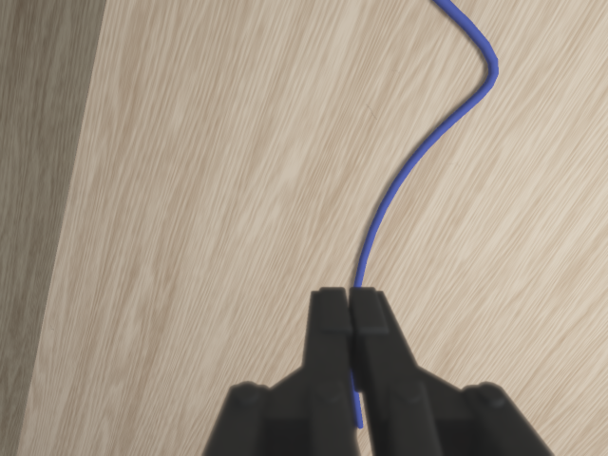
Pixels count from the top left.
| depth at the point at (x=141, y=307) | 31.5 centimetres. |
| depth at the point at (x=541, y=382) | 33.4 centimetres. |
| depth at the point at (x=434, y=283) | 30.3 centimetres. |
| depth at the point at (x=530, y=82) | 25.0 centimetres. |
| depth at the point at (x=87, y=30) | 87.1 centimetres. |
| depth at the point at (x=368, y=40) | 24.3 centimetres. |
